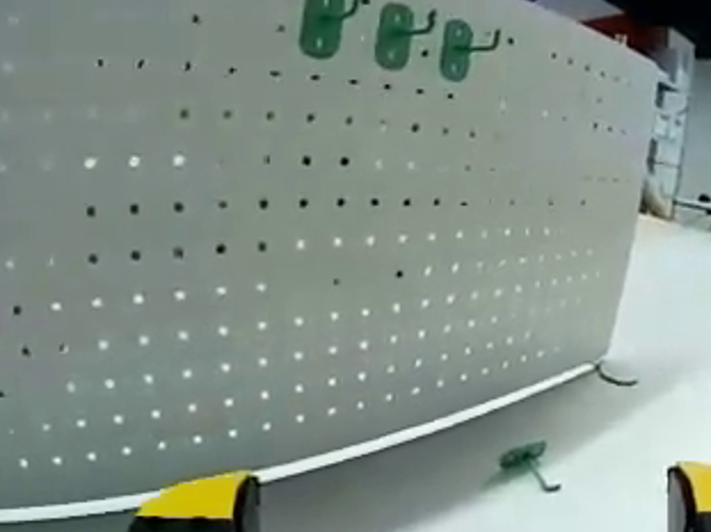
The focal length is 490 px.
Question: point 682,432 further than 0.9 m from cam
Answer: No.

Question: Okay, point 675,428 versus point 302,341: which one's closer to the camera?
Answer: Point 302,341.

Question: Which lies at a shorter distance from the camera: point 387,190 or point 492,263?
Answer: Point 387,190.

